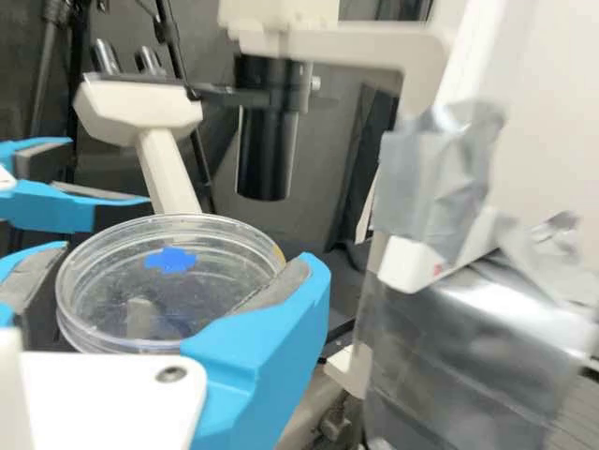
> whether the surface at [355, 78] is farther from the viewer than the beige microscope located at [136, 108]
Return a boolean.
false
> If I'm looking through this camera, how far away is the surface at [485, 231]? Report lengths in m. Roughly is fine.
Approximately 0.24 meters.
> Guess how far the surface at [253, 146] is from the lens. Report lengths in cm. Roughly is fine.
That's 32 centimeters.
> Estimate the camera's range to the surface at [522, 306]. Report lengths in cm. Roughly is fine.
That's 19 centimeters.
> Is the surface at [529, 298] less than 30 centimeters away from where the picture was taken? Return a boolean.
true
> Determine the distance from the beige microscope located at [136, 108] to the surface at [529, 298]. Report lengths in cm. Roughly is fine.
It comes to 43 centimeters.
